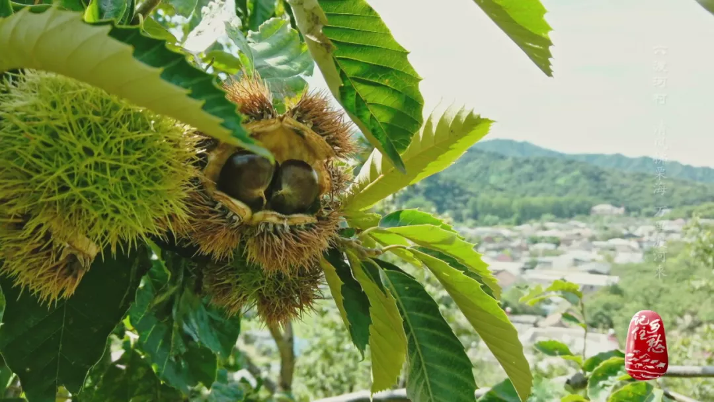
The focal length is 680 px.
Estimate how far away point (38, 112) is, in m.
0.23
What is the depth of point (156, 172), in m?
0.25
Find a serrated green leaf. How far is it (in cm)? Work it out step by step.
Position in the image: (418, 157)
Opposite edges: (344, 203), (488, 119)
Size in the image = √((488 − 344)² + (203 − 119)²) = 167 px
Real size ≈ 7.5 cm
Distance from the camera = focal length × real size ÷ size in the image = 680 × 7.5 ÷ 167 = 30.5 cm
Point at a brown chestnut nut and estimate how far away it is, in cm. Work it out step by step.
Position in the image: (246, 178)
Opposite edges: (233, 153), (262, 207)
Size in the image = √((262 − 233)² + (207 − 153)²) = 61 px
Real size ≈ 2.5 cm
Distance from the camera = focal length × real size ÷ size in the image = 680 × 2.5 ÷ 61 = 27.9 cm
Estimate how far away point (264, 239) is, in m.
0.28
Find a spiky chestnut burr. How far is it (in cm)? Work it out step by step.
Position in the image: (292, 186)
Opposite edges: (246, 259), (313, 94)
Size in the image = √((313 − 246)² + (259 − 94)²) = 178 px
Real size ≈ 7.4 cm
Distance from the camera = focal length × real size ÷ size in the image = 680 × 7.4 ÷ 178 = 28.3 cm
